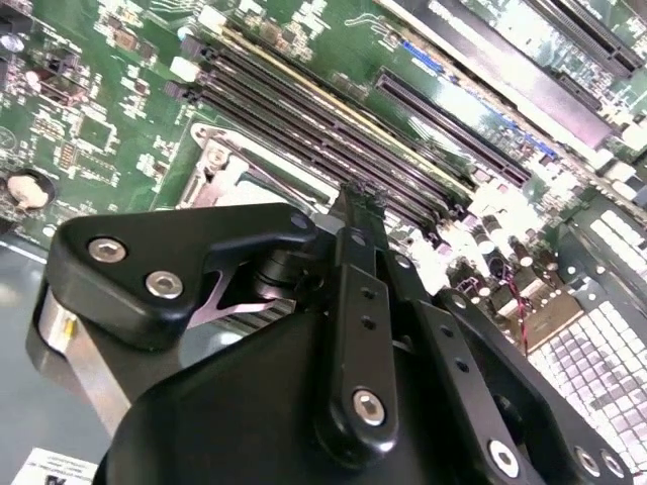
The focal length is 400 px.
**Question:** depth of pixel (418, 369)
A rough figure will do.
**Answer:** 3 inches

**Question:** Quick sanity check: pixel (497, 378) more than 2.2 inches out from the camera? Reply YES or NO.
**Answer:** YES

**Question:** Distance of pixel (424, 91) from the lens? A rough figure will do.
**Answer:** 7 inches

**Question:** Which object, pixel (626, 300) or pixel (104, 291), has more distance to the camera?
**Answer:** pixel (626, 300)

